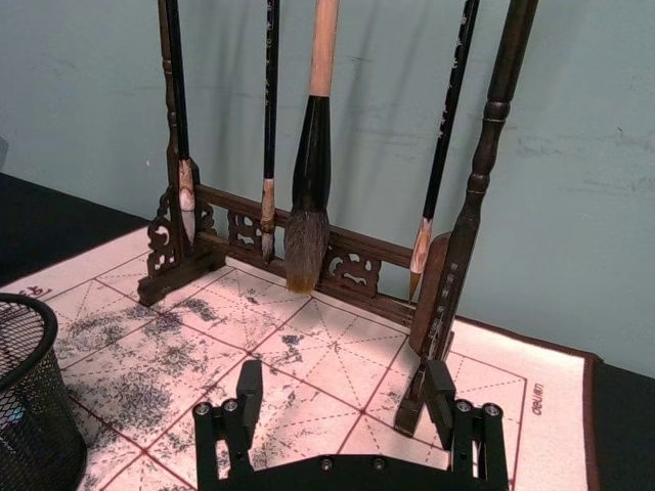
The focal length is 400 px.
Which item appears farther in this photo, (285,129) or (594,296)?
(285,129)

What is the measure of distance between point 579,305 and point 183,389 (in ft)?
1.105

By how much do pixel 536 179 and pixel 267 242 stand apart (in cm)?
23.0

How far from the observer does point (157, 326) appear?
0.352 metres

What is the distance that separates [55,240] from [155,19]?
0.283 meters

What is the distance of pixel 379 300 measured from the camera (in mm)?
304

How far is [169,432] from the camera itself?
10.20 inches

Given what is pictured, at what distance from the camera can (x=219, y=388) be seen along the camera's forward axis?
29.5 cm

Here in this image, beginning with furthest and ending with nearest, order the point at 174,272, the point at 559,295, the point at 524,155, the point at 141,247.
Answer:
the point at 141,247 → the point at 174,272 → the point at 559,295 → the point at 524,155

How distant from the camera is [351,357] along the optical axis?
0.334 metres

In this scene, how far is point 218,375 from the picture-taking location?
30.5 cm

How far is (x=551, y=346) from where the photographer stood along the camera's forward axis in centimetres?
35.9

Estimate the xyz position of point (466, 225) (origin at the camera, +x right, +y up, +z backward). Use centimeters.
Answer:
(8.6, 1.2, -24.6)

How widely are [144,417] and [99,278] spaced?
0.653 ft

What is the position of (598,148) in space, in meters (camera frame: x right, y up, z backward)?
(0.211, 0.075, -0.309)

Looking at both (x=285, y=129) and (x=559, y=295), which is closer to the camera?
(x=559, y=295)

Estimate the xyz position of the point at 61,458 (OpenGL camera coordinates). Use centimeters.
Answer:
(-14.0, -11.4, -21.3)

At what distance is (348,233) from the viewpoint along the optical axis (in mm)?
299

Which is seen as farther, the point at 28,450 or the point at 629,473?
the point at 629,473

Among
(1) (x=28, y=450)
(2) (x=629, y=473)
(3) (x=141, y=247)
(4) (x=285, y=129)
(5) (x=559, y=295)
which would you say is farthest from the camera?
(3) (x=141, y=247)

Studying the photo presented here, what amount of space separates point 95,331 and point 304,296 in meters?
0.189

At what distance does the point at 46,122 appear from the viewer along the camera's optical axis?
0.590 meters

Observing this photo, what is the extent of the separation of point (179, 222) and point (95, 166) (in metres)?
0.295
